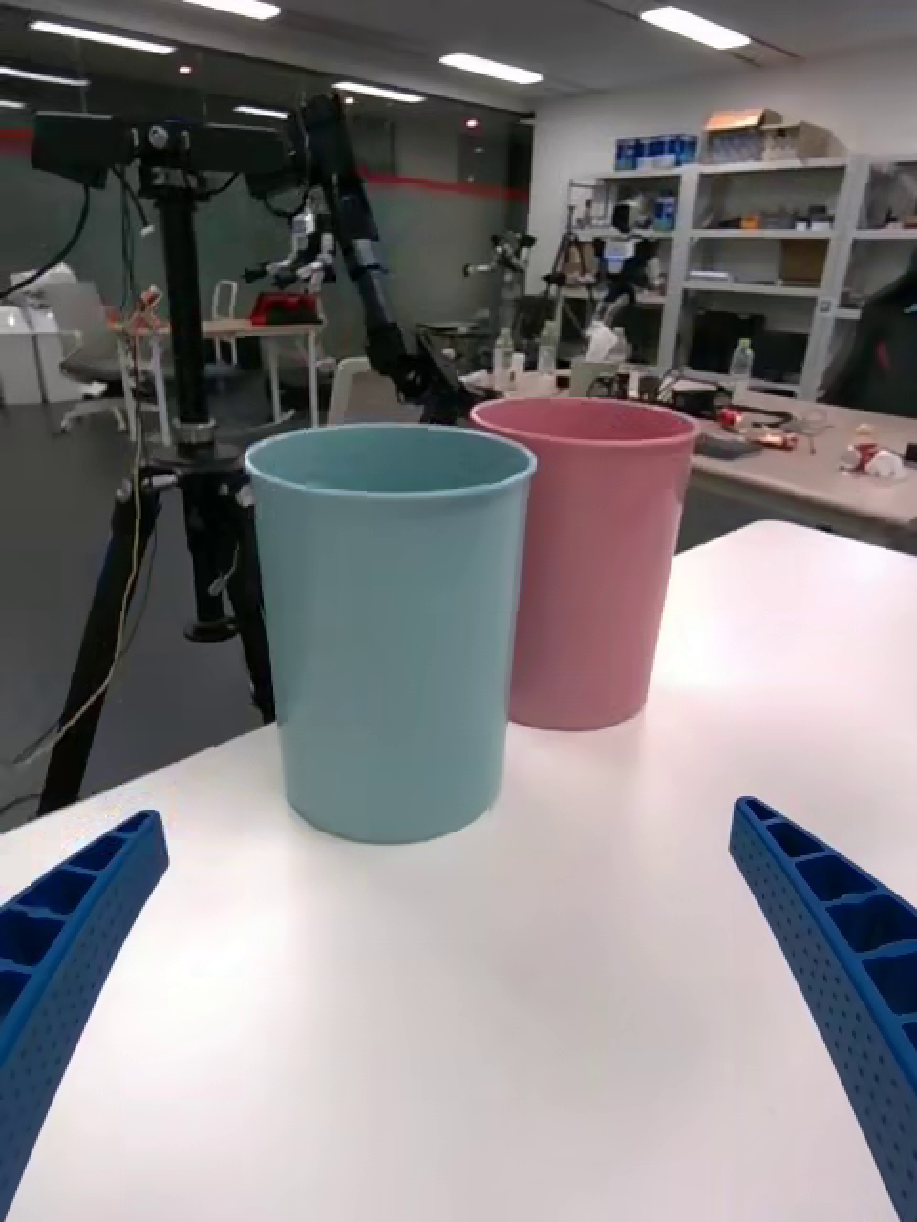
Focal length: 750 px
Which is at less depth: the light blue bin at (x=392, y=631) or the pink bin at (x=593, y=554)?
light blue bin
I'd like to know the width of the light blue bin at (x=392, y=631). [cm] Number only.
14.2
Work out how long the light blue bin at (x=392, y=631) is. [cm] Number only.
26.9
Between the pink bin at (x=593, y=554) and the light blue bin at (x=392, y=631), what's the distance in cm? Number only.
17.9
